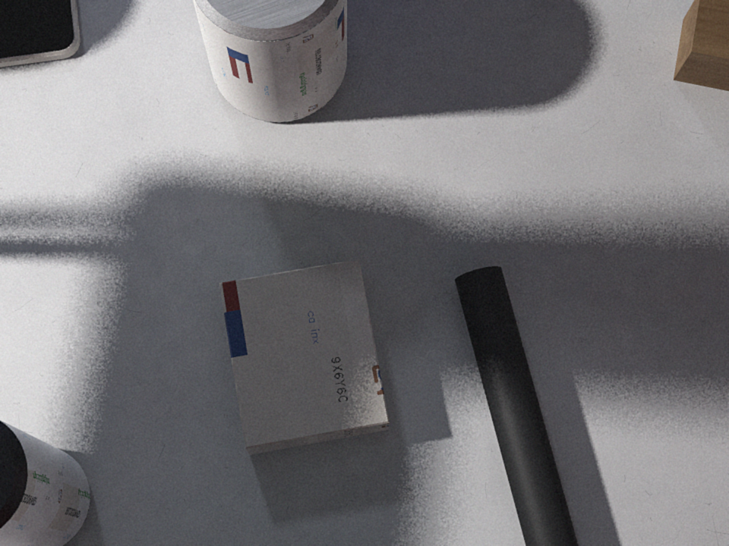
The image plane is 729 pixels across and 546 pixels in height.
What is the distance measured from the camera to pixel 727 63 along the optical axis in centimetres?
64.9

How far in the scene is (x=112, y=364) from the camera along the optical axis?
2.093ft

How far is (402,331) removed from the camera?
644 millimetres

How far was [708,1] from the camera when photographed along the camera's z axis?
2.140 ft

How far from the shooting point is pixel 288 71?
0.61m

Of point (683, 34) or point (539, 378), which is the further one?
point (683, 34)

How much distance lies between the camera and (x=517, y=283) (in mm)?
651

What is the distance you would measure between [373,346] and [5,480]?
0.20 m

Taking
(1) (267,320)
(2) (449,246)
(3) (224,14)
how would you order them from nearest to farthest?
1. (3) (224,14)
2. (1) (267,320)
3. (2) (449,246)

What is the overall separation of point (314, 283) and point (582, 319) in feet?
0.46

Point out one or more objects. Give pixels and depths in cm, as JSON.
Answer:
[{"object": "box", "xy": [304, 356], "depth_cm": 61.1}]

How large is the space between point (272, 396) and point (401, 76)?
0.19m

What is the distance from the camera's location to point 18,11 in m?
0.68

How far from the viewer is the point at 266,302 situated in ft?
2.03

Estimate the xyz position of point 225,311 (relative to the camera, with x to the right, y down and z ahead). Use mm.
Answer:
(-69, 19, 617)

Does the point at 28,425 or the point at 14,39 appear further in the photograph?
the point at 14,39

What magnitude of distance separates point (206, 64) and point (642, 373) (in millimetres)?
285

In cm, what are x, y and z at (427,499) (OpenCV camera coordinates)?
(3.1, 11.3, 62.3)
